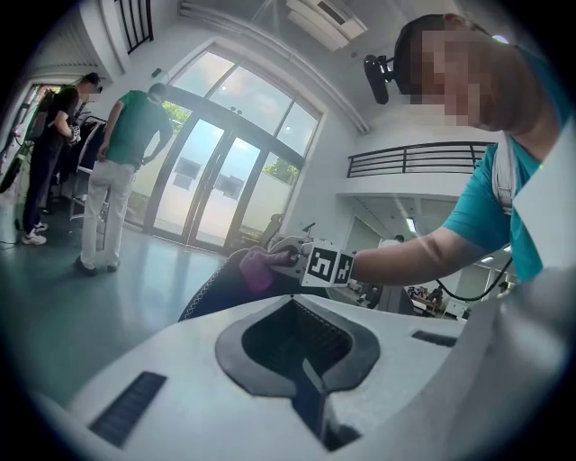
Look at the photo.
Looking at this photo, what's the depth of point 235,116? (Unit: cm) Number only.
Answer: 224
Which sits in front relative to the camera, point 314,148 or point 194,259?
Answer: point 194,259
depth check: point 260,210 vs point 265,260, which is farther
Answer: point 260,210
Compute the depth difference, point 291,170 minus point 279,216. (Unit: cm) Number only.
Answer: 88
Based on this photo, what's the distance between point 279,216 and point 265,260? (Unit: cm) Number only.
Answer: 200
